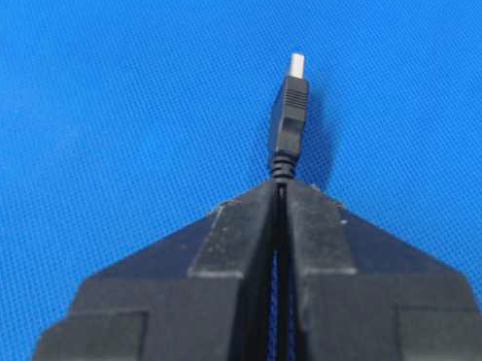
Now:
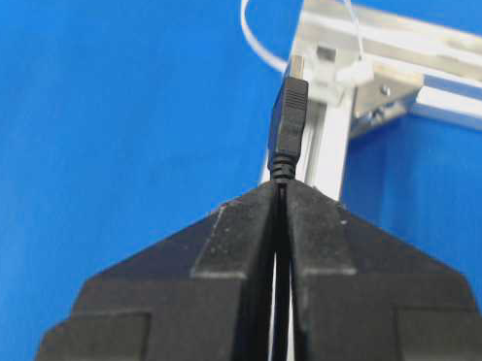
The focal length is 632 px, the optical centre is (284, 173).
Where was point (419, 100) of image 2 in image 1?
out of view
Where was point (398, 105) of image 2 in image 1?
out of view
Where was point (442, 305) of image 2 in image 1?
on the gripper
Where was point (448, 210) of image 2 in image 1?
out of view
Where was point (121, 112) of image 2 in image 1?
[422, 15]
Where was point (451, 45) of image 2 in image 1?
out of view
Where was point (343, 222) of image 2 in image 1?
on the gripper
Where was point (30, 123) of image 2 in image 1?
[321, 24]
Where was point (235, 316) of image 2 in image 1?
on the gripper
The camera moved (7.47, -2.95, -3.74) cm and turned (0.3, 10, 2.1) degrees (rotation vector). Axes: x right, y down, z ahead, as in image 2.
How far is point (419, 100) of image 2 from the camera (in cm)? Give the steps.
Same point in image 1: out of view, so can't triangulate
Depth ~ 27.8 cm
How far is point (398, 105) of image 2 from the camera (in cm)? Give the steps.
Same point in image 1: out of view, so can't triangulate
Depth ~ 27.2 cm
